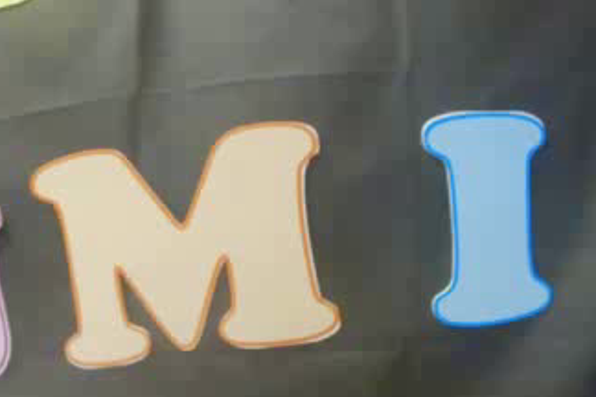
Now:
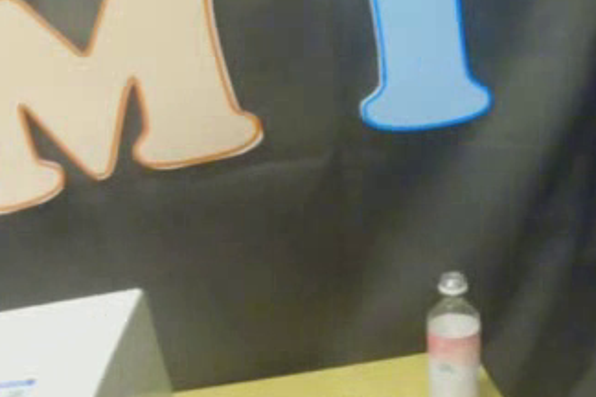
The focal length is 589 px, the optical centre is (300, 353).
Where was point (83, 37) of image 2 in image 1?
[181, 208]
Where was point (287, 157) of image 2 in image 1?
[361, 346]
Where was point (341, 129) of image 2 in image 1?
[412, 322]
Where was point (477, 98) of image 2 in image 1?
[538, 295]
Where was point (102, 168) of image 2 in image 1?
[187, 340]
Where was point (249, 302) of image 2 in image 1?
out of view
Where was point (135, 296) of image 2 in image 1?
out of view
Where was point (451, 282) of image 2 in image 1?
out of view
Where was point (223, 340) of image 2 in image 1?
out of view
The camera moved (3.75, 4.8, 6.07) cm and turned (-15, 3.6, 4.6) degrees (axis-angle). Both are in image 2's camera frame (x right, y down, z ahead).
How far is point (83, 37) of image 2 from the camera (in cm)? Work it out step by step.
In image 1: (181, 208)
Lens distortion: too large to triangulate
Depth ≈ 53.3 cm
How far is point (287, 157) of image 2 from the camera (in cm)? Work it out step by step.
In image 1: (361, 346)
Lens distortion: too large to triangulate
Depth ≈ 64.2 cm
